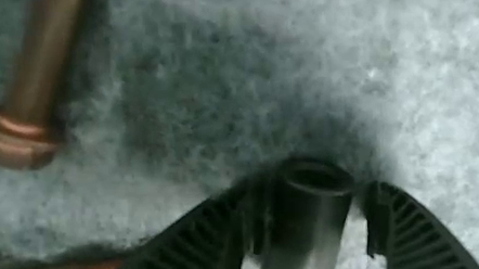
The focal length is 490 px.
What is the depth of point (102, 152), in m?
0.12
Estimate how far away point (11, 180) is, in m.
0.12
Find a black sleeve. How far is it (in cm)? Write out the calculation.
Position in the image: (301, 256)
Edges: (268, 231), (339, 249)
Size in the image = sqrt((339 - 268)**2 + (249 - 231)**2) = 73 px
Real size ~ 1.6 cm
Distance = focal length * real size / size in the image = 490 * 1.6 / 73 = 10.7 cm
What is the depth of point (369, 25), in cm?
10.4
